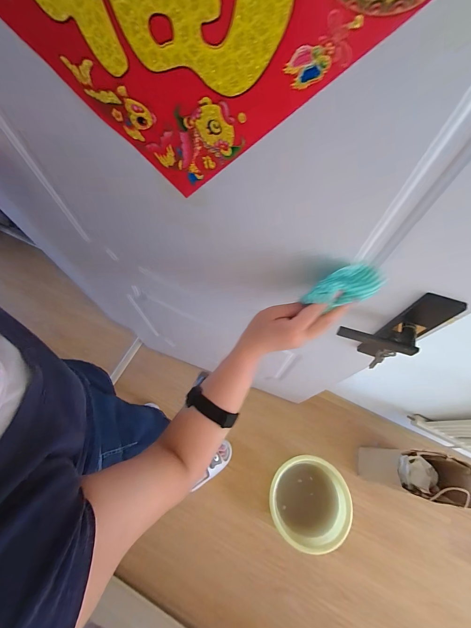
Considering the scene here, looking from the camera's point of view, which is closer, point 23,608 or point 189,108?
point 23,608

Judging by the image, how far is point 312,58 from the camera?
0.192m

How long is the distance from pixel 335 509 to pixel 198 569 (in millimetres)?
597

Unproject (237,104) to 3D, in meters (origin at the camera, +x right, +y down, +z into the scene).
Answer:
(0.001, -0.186, 0.236)

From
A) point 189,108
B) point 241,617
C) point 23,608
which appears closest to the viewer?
point 23,608

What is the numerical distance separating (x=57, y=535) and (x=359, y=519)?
1.384 metres

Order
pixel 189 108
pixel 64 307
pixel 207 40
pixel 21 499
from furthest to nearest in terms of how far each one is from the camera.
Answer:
pixel 64 307, pixel 189 108, pixel 207 40, pixel 21 499

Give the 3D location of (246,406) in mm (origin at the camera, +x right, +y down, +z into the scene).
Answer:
(57, 475, 1361)

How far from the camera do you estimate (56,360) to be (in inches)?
12.35

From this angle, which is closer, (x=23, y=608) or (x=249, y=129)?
(x=23, y=608)

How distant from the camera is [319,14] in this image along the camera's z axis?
171mm

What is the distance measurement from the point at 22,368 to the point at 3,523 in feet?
0.465

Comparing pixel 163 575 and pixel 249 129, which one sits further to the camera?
pixel 163 575

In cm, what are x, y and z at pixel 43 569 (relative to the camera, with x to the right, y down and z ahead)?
(-11.9, 15.8, 16.4)

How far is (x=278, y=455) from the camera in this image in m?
1.254

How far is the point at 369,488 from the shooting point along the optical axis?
119.1 centimetres

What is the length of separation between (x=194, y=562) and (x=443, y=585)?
3.200 feet

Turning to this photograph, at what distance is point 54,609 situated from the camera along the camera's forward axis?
0.532ft

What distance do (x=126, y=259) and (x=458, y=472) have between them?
1.306 metres

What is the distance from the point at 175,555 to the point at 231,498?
11.39 inches

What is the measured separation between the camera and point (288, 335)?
370 millimetres

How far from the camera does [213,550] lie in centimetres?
109.1

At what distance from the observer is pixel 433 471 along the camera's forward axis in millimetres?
1010
